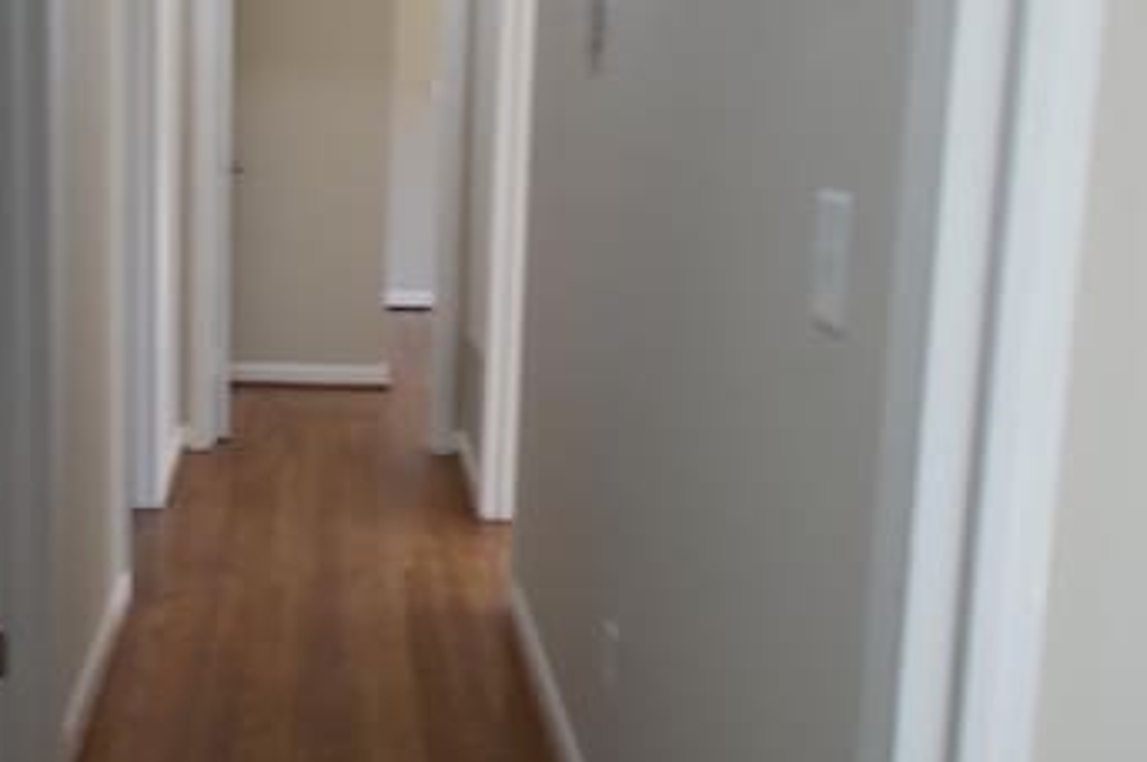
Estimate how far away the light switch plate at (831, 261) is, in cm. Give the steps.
Edges: (835, 188), (828, 332)
Real size ≈ 14.6 cm
Size in the image = √((835 − 828)² + (332 − 188)²) = 144 px
Focal length ≈ 1550 px
Distance from the camera = focal length × real size ÷ size in the image = 1550 × 14.6 ÷ 144 = 157.2 cm
